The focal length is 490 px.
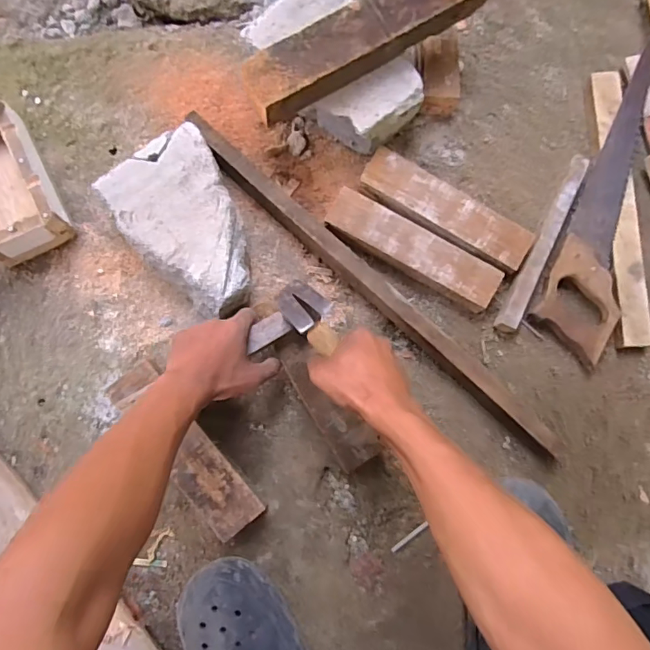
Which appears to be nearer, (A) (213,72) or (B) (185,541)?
(B) (185,541)

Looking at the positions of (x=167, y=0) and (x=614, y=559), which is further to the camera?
(x=167, y=0)

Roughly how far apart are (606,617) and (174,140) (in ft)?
1.904

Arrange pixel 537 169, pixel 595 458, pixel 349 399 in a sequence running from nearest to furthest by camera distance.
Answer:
pixel 349 399 → pixel 595 458 → pixel 537 169

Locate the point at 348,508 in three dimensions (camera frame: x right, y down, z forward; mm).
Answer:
(29, 227, 579)

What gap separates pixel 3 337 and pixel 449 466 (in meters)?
0.547

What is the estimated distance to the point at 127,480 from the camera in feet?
0.999

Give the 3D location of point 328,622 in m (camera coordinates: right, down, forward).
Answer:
(0.004, 0.352, 0.542)

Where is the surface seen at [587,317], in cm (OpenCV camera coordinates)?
(32.8, -0.7, 62.2)

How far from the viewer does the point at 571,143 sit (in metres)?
0.675

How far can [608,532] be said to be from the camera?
58.0cm

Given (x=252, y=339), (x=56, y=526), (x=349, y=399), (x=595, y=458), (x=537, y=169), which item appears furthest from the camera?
(x=537, y=169)

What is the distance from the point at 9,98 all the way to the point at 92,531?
0.632 meters

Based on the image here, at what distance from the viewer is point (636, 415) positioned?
1.987ft

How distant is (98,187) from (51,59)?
0.838ft

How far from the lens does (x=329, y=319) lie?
2.037 ft

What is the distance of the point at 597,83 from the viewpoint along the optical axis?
0.668 metres

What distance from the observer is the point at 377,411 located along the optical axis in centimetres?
40.1

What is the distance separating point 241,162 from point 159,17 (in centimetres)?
29.3

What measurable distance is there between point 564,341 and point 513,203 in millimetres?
190

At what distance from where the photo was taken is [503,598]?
0.926ft

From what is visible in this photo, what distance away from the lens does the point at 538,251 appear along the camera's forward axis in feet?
2.013
